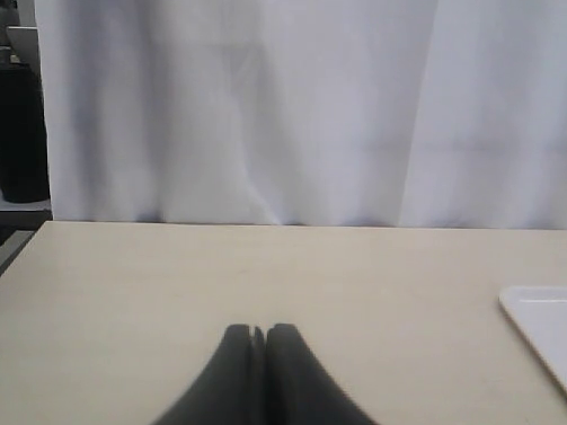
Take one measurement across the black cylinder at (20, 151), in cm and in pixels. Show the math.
Actual size ≈ 19.9 cm
Edges: (6, 63), (29, 202)
Apparent size = √((29 − 6)² + (202 − 63)²) = 141 px
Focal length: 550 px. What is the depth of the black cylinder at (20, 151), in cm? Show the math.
Depth = focal length × actual size / apparent size = 550 × 19.9 / 141 = 77.6 cm
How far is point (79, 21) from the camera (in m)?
0.571
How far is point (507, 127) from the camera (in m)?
0.654
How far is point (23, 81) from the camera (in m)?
0.756
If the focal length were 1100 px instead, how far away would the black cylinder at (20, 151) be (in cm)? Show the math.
Depth = focal length × actual size / apparent size = 1100 × 19.9 / 141 = 155.2 cm
